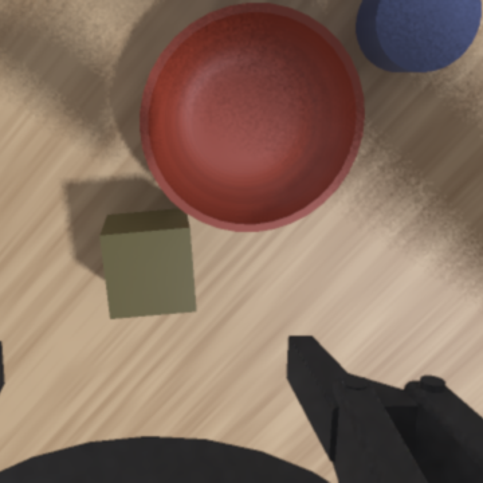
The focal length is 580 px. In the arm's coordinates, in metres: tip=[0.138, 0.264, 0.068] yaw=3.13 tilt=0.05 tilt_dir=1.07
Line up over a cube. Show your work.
Cube: pixel (148, 263)
Going straight down, the gripper lands at: (150, 268)
Offset right in the picture: about -0.001 m
Offset up in the picture: about 0.001 m
Picture right, in the arm's axes = (cos(yaw), sin(yaw)) = (cos(3.13), sin(3.13)) = (-1.000, 0.012)
Picture up, in the arm's axes = (-sin(yaw), cos(yaw)) = (-0.012, -1.000)
Move = offset right * picture right + offset up * picture up = -0.001 * (-1.000, 0.012) + 0.001 * (-0.012, -1.000) = (0.001, -0.001) m
Target = tip + move = (0.138, 0.264) + (0.001, -0.001) = (0.139, 0.263) m
Distance to move = sqrt(0.001^2 + (-0.001)^2) = 0.001 m
Lined up before the move (within 0.02 m)? 0.001 < 0.02, so yes
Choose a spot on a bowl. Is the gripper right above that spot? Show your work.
Bowl: pixel (251, 117)
Going straight down, the gripper lands at: (150, 268)
Offset right in the picture: about 0.038 m
Offset up in the picture: about 0.050 m
Picture right, in the arm's axes = (cos(yaw), sin(yaw)) = (cos(3.13), sin(3.13)) = (-1.000, 0.012)
Picture up, in the arm's axes = (-sin(yaw), cos(yaw)) = (-0.012, -1.000)
Move = offset right * picture right + offset up * picture up = 0.038 * (-1.000, 0.012) + 0.050 * (-0.012, -1.000) = (-0.039, -0.050) m
Target = tip + move = (0.138, 0.264) + (-0.039, -0.050) = (0.099, 0.214) m
Distance to move = sqrt((-0.039)^2 + (-0.050)^2) = 0.063 m
Lined up (within 0.02 m)? 0.063 >= 0.02, so no
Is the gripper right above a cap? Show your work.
Cap: pixel (416, 32)
Going straight down, the gripper lands at: (150, 268)
Offset right in the picture: about 0.090 m
Offset up in the picture: about 0.079 m
Picture right, in the arm's axes = (cos(yaw), sin(yaw)) = (cos(3.13), sin(3.13)) = (-1.000, 0.012)
Picture up, in the arm's axes = (-sin(yaw), cos(yaw)) = (-0.012, -1.000)
Move = offset right * picture right + offset up * picture up = 0.090 * (-1.000, 0.012) + 0.079 * (-0.012, -1.000) = (-0.091, -0.078) m
Target = tip + move = (0.138, 0.264) + (-0.091, -0.078) = (0.047, 0.186) m
Distance to move = sqrt((-0.091)^2 + (-0.078)^2) = 0.120 m
Lined up (within 0.02 m)? 0.120 >= 0.02, so no
